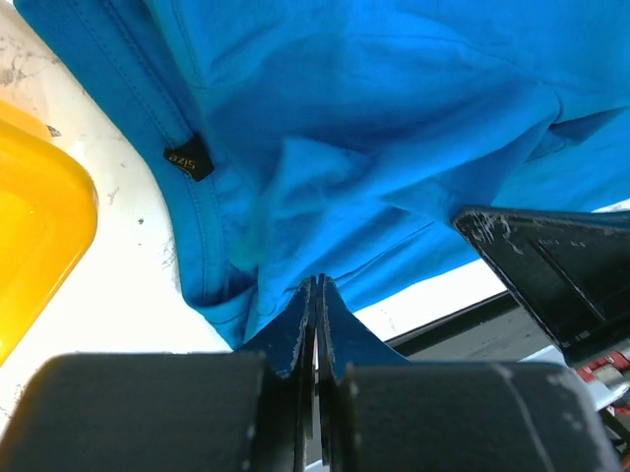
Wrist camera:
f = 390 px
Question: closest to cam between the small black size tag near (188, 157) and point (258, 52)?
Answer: point (258, 52)

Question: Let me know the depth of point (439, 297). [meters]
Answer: 0.314m

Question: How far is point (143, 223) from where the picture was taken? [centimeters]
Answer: 17.3cm

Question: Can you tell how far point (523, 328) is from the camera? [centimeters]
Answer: 41.8cm

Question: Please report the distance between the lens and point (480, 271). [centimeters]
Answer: 31.7cm

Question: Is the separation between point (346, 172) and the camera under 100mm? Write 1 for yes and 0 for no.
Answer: 0

